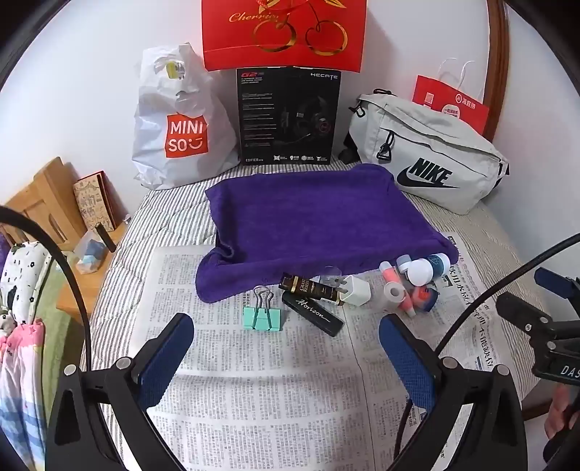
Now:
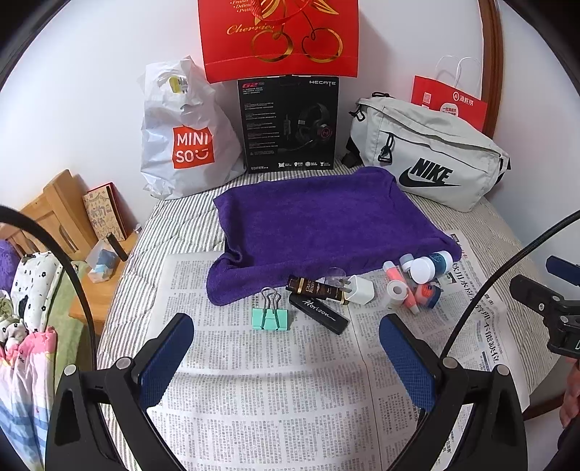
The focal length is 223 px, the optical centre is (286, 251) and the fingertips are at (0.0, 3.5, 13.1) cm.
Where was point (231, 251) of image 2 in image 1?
[222, 246]
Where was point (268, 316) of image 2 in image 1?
[259, 316]
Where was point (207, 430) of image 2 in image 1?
[196, 434]
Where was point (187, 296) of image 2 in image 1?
[176, 291]
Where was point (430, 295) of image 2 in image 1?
[427, 298]
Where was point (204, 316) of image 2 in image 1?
[193, 314]
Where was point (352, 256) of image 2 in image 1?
[348, 255]
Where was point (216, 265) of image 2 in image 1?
[206, 259]
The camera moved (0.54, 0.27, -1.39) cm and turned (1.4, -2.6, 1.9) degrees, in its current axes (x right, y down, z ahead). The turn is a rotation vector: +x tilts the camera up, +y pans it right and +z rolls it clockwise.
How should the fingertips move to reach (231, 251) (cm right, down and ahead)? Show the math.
In image 1: (222, 246)
Lens distortion: small
Without the rotation = (222, 246) rotated by (-1.4, 2.6, -1.9) degrees = (233, 253)
Shift in x = 233 - 231 = 2 px, too small to triangulate
Depth ~ 30.5 cm
Right of the camera ~ -7.7 cm
Down from the camera ~ 0.0 cm
From the fingertips = (right, down, depth) - fingertips = (-7.7, 0.0, 30.5) - (0.0, 3.5, 13.1) = (-7.7, -3.5, 17.4) cm
Would the fingertips close on that exact spot? no
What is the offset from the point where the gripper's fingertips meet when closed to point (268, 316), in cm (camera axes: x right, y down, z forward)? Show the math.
In image 1: (259, 316)
Lens distortion: small
Without the rotation = (259, 316) rotated by (-1.4, 2.6, -1.9) degrees = (271, 322)
Shift in y = 322 - 316 = 6 px, too small to triangulate
Depth ~ 25.1 cm
Right of the camera ~ -2.2 cm
Down from the camera ~ 7.5 cm
From the fingertips = (right, down, depth) - fingertips = (-2.2, 7.5, 25.1) - (0.0, 3.5, 13.1) = (-2.2, 4.0, 12.0) cm
Would the fingertips close on that exact spot? no
